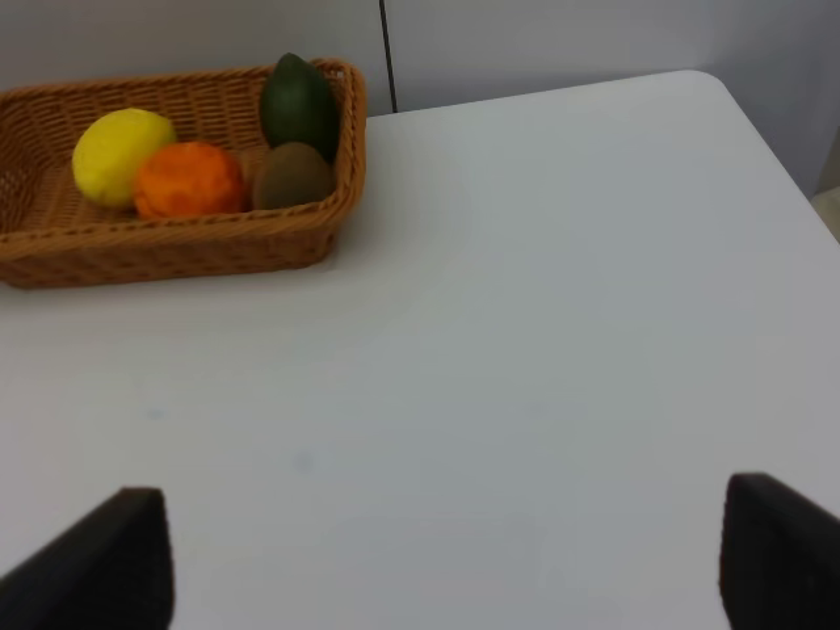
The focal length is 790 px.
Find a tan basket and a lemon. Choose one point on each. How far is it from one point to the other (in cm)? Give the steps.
Tan basket: pixel (59, 242), depth ≈ 49.5 cm
Lemon: pixel (124, 138), depth ≈ 57.5 cm
Gap in the image plane ≈ 8.3 cm
Depth gap = 57.5 − 49.5 = 8.0 cm
Distance = √(gap in the image plane² + depth gap²) = √(8.3² + 8.0²) = 11.5 cm
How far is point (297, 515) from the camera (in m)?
0.418
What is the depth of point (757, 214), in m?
0.556
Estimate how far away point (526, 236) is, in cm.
56.0
